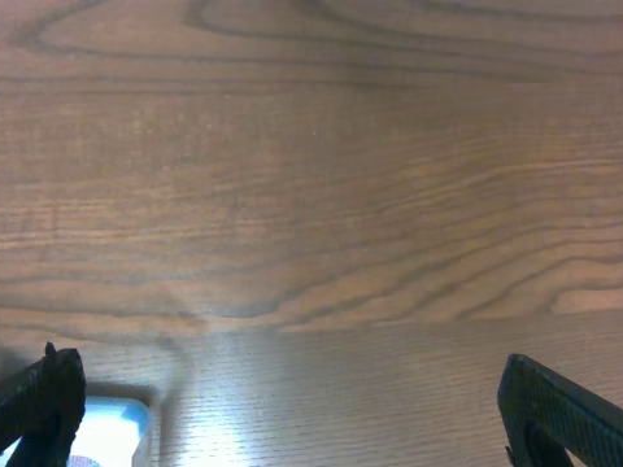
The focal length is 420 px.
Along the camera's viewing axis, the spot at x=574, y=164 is 0.36 m out.
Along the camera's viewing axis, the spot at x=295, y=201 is 0.34 m out.
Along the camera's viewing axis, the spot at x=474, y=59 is 0.35 m out.
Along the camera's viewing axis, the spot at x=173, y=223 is 0.33 m out.
